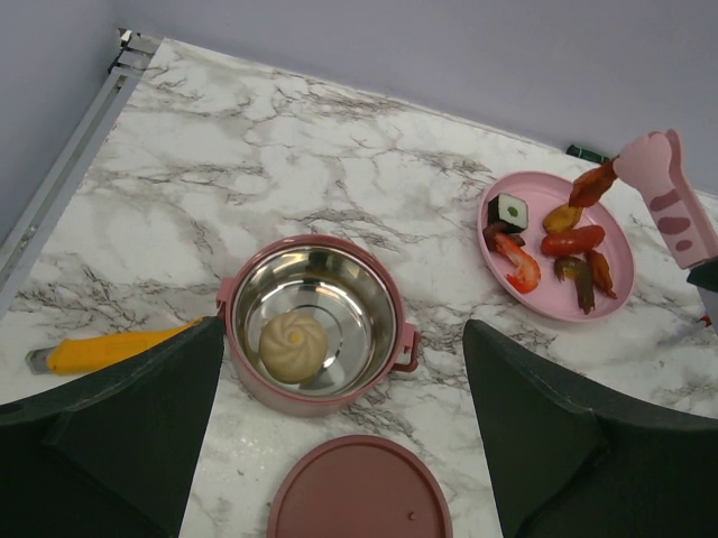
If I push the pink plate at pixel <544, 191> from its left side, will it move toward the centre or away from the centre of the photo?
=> Away from the centre.
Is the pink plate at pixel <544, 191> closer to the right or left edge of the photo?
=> Right.
